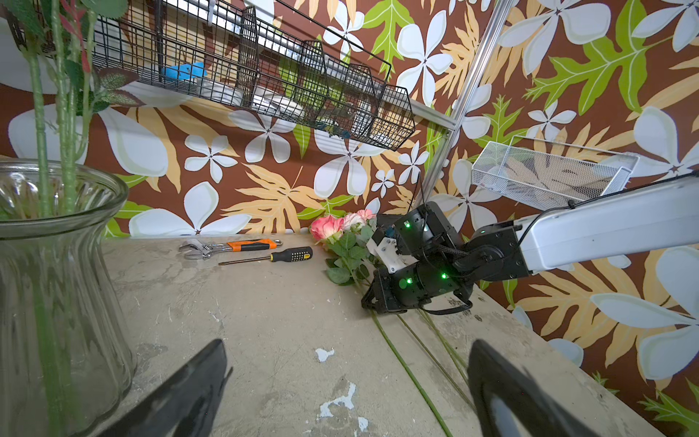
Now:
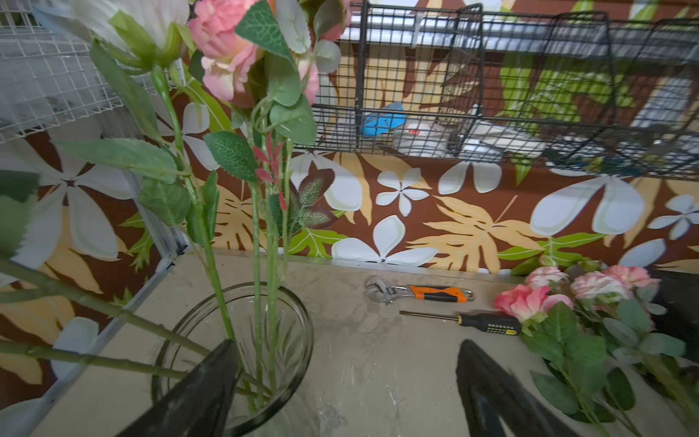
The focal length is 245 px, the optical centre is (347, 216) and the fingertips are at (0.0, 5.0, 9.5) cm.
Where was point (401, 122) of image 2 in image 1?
[200, 72]
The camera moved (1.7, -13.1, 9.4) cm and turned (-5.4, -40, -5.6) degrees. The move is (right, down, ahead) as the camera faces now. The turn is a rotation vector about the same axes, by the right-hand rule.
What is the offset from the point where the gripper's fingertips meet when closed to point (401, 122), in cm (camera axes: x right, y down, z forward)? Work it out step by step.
Match in image 1: (200, 72)
Lens distortion: small, but non-square pixels can throw off triangulation
Depth ≈ 28.1 cm
Right of the camera ≈ 6.2 cm
Down from the camera ≈ -10.1 cm
From the fingertips = (right, down, depth) - fingertips = (6.2, -10.1, 28.1) - (0.0, 5.0, 9.5) = (6.2, -15.1, 18.6) cm
Is that point where the fingertips would close? no
